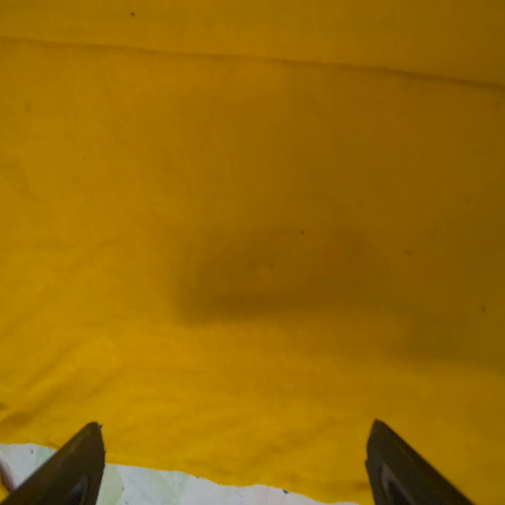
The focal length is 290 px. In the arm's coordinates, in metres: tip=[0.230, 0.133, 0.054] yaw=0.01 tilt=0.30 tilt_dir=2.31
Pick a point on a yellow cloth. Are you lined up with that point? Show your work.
Yellow cloth: at (232, 256)
Spot straight below the gripper: (250, 364)
Gap right in the picture ~ -0.008 m
Gap up in the picture ~ 0.048 m
Picture right, in the arm's axes = (cos(yaw), sin(yaw)) = (cos(0.01), sin(0.01)) = (1.000, 0.010)
Picture up, in the arm's axes = (-sin(yaw), cos(yaw)) = (-0.010, 1.000)
Move = gap right * picture right + gap up * picture up = -0.008 * (1.000, 0.010) + 0.048 * (-0.010, 1.000) = (-0.008, 0.048) m
New position = tip + move = (0.230, 0.133) + (-0.008, 0.048) = (0.222, 0.181) m
Distance to move = sqrt((-0.008)**2 + 0.048**2) = 0.049 m
Lined up (within 0.02 m)? 0.049 >= 0.02, so no
